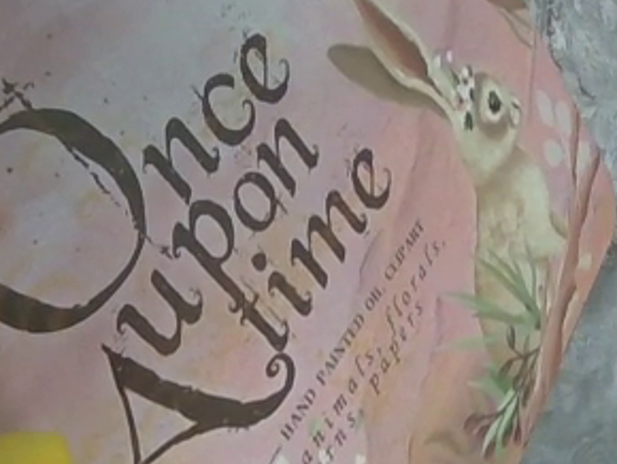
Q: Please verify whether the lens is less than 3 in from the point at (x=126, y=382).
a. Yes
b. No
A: b
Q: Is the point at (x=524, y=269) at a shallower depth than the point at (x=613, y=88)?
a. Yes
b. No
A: a
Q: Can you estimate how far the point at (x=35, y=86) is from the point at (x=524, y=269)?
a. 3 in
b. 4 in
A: b
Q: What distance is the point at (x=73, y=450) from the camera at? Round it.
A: 4 in.
